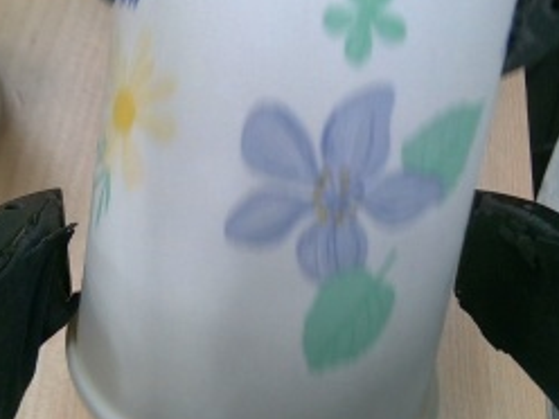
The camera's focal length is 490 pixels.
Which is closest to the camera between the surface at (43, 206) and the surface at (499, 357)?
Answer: surface at (43, 206)
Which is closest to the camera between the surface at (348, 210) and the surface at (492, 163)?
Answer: surface at (348, 210)
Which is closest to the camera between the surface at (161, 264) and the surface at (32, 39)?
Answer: surface at (161, 264)
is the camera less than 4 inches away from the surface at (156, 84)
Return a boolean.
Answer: true
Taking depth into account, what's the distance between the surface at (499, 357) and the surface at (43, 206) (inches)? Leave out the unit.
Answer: 6.6
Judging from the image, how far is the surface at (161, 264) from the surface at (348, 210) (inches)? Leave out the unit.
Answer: 1.0
